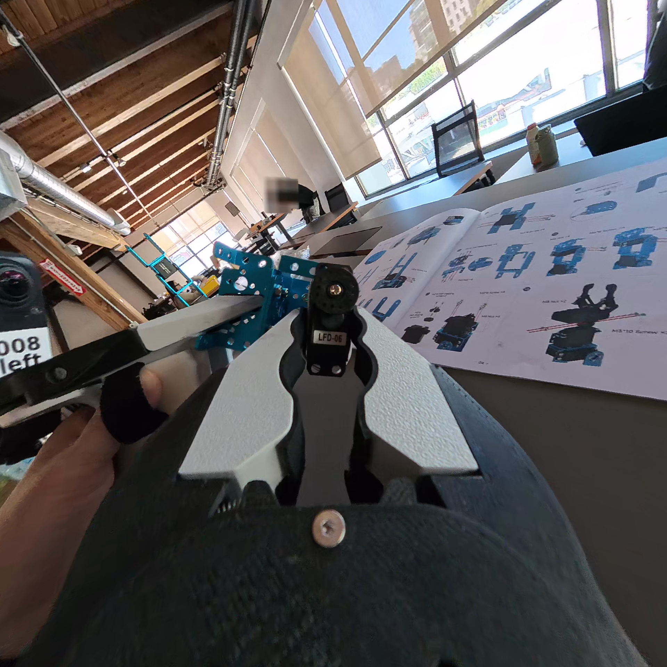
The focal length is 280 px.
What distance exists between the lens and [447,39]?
2850mm

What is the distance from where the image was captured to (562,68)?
243.8cm

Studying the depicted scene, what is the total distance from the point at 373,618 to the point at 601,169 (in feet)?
1.50

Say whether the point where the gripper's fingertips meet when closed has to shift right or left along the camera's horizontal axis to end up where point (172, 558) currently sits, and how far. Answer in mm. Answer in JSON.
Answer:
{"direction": "left", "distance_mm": 25}

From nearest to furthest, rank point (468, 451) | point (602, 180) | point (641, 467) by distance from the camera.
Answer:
point (468, 451), point (641, 467), point (602, 180)

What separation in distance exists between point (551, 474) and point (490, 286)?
0.18m

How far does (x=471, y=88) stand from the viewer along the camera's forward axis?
3.01 metres

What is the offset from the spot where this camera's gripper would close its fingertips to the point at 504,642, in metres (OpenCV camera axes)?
(0.025, 0.056, -0.115)

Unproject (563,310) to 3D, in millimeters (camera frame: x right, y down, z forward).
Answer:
(166, -17, 202)

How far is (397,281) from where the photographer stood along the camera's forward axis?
0.36m

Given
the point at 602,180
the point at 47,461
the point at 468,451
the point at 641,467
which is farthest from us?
the point at 602,180

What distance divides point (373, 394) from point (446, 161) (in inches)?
120.55

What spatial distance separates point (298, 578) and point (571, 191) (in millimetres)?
426

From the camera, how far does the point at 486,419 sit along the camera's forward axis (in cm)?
7.5

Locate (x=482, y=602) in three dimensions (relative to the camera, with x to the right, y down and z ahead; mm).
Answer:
(22, 40, 42)

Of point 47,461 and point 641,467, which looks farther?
point 47,461

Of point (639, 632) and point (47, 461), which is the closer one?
point (639, 632)

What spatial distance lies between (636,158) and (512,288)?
214mm

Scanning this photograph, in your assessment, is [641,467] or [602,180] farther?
[602,180]

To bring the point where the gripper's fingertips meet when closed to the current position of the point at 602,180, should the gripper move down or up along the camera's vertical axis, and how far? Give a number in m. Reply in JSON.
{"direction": "up", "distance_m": 0.148}

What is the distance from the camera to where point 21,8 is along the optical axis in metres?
2.23

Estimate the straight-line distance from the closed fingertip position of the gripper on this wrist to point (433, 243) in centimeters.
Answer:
29.1

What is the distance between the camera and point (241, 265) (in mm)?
155

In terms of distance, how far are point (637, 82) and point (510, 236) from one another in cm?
341.1

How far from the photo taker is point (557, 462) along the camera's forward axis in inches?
5.46

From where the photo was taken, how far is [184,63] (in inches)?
149.35

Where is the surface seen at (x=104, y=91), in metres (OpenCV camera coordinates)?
(-2.855, -3.016, 3.488)
